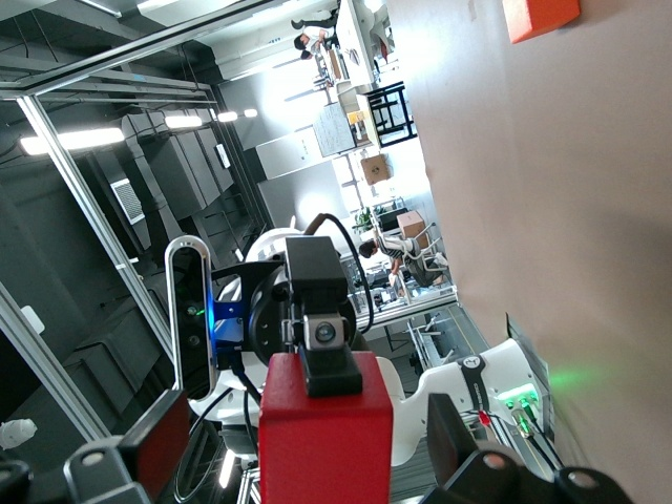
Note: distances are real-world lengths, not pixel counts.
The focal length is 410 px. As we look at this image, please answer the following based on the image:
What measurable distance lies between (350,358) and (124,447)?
0.088m

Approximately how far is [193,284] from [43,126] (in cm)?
147.3

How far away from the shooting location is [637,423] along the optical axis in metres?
0.516

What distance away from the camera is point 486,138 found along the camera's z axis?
0.738 meters

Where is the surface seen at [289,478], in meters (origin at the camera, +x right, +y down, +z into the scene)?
(-0.019, 0.087, 0.156)

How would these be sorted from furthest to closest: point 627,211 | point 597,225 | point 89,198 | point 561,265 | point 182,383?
point 89,198
point 561,265
point 597,225
point 627,211
point 182,383

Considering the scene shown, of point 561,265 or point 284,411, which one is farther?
point 561,265

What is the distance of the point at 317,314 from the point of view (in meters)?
0.184

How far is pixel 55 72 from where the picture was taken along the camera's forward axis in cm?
130.4

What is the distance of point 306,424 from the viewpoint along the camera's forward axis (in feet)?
0.501

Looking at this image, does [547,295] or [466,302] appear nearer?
[547,295]

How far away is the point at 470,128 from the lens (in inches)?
31.86

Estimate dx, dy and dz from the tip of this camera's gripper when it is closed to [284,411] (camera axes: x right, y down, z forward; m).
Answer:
(-0.010, 0.000, -0.011)

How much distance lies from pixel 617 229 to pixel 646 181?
7.6 centimetres

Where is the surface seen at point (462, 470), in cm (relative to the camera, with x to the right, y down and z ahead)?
(3.2, 5.6, 10.3)

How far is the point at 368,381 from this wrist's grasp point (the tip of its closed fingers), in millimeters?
25

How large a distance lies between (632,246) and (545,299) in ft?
0.960

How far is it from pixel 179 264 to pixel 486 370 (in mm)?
775

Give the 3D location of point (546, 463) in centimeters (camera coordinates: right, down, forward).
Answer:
(46.0, 46.4, 89.0)

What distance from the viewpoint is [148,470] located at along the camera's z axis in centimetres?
11.8

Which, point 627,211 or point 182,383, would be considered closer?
point 182,383

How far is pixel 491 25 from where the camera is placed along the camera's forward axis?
1.906 ft

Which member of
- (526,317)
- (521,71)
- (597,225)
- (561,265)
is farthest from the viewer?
(526,317)

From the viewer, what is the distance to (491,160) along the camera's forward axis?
0.741 meters

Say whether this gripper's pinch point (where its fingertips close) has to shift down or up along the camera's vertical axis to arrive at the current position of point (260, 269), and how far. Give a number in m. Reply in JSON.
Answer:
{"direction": "up", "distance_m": 0.048}

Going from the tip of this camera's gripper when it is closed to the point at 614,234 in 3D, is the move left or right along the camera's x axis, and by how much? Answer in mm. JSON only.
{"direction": "right", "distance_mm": 315}

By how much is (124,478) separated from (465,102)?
0.830 m
